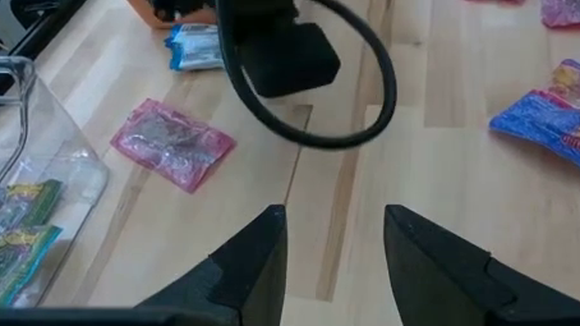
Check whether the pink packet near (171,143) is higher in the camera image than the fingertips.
Yes
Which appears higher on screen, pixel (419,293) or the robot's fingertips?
The robot's fingertips
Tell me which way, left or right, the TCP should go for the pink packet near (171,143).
Left
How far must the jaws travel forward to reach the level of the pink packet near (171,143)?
Around 9.1 inches
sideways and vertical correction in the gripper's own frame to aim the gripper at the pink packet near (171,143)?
Left by 4.6 inches and down by 2.3 inches
